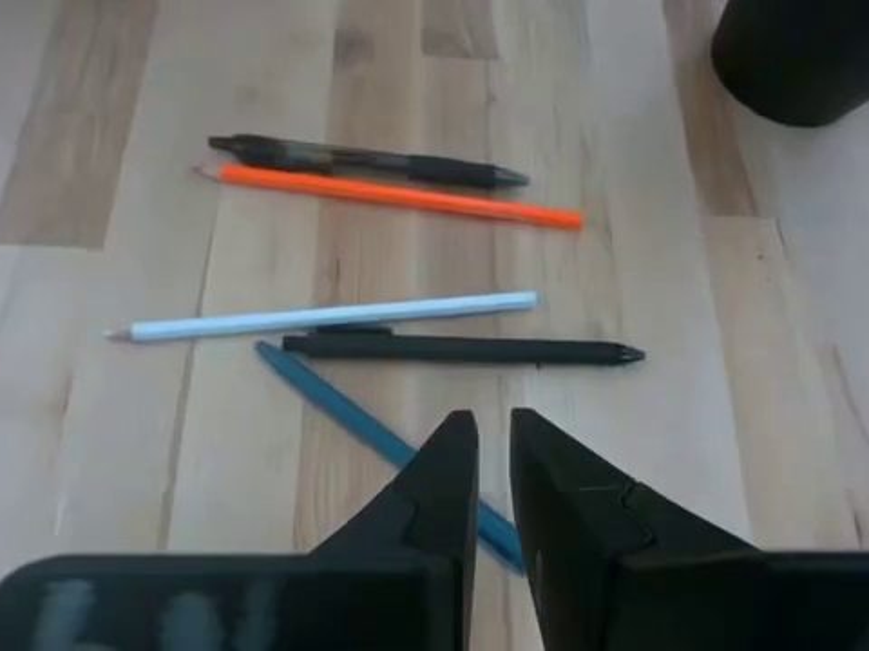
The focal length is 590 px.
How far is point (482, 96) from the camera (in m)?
0.289
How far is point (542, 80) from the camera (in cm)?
29.6
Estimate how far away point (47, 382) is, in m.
0.223
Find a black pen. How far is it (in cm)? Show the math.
Position in the image: (462, 348)
Opposite edges: (283, 341), (643, 355)
Span in pixels = sqrt((643 - 283)^2 + (355 - 341)^2) = 360 px
Actual span ≈ 14.7 cm
Distance = focal length * actual span / span in pixels = 590 * 14.7 / 360 = 24.1 cm
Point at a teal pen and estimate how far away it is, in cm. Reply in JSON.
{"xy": [381, 443], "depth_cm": 22.1}
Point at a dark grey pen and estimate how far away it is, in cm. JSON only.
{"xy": [362, 163], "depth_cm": 26.5}
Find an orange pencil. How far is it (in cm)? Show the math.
Position in the image: (399, 194)
Opposite edges: (199, 170), (582, 220)
Span in pixels = sqrt((582 - 199)^2 + (220 - 170)^2) = 386 px
Actual span ≈ 17.2 cm
Distance = focal length * actual span / span in pixels = 590 * 17.2 / 386 = 26.3 cm
